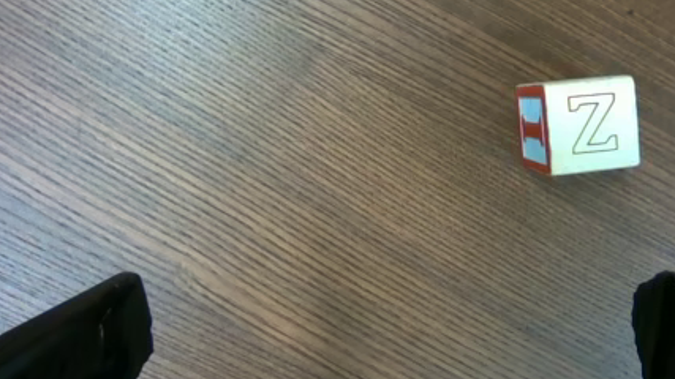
Query: How wide does the blue-faced cube @ 577,111 measure (mm)? Just the number.
Result: 38
